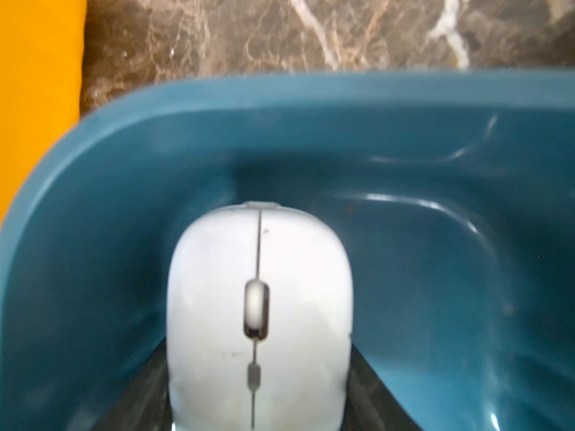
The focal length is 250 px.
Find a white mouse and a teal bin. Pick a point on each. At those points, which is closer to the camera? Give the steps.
White mouse: at (261, 302), depth ≈ 6.7 cm
Teal bin: at (461, 211), depth ≈ 9.2 cm
Compare the depths: 6.7 < 9.2
Closer: white mouse
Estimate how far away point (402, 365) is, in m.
0.10
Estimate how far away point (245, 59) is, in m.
0.11
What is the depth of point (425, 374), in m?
0.10
